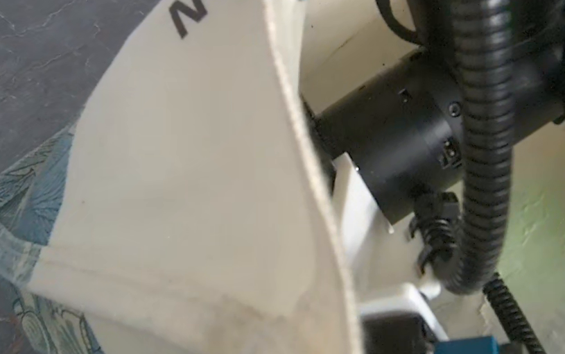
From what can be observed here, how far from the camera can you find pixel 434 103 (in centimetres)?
17.1

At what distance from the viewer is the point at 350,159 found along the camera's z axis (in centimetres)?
17.7

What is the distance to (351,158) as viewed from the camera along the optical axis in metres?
0.177

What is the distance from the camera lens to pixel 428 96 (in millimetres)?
172

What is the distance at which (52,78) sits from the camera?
322mm

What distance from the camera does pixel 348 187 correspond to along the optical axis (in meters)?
0.170

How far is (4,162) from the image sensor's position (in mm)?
294

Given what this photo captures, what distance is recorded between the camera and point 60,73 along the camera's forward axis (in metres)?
0.324
